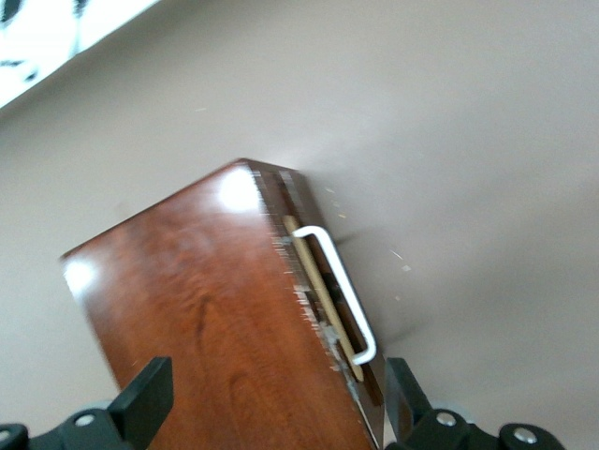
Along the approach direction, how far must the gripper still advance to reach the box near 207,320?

21.8 cm.

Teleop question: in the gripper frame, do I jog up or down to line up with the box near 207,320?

Down.

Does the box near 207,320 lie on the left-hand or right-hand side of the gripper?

Left.

